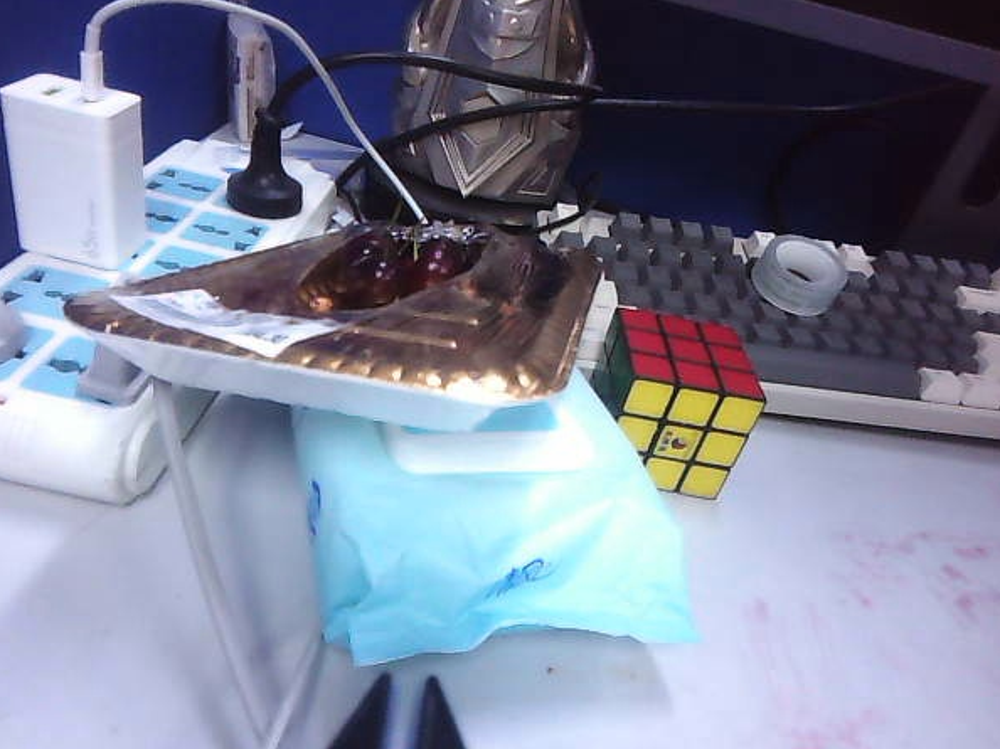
Q1. A caption banner slides in from one edge of the photo. From which edge, top or bottom, must it come to cover the blue pack at 436,559 before the puzzle cube at 675,377?
A1. bottom

Q2. Suppose the power strip at 14,419 leans over sideways onto the puzzle cube at 675,377. Which side of the power strip at 14,419 should be propped, left or right, camera's view?
A2. right

Q3. Sliding the puzzle cube at 675,377 straight sideways in the image until it meets the power strip at 14,419, which direction would it travel: right or left?
A3. left

